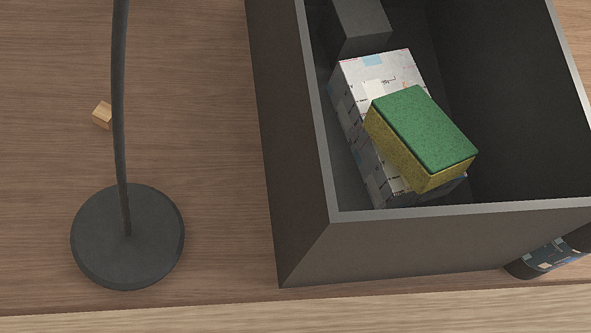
distant one of the sponge @ (419, 138), the point at (418, 224)	The sponge @ (419, 138).
the box @ (353, 30) z-depth	71.1 cm.
the cube @ (103, 115) depth (from camera)	66.3 cm.
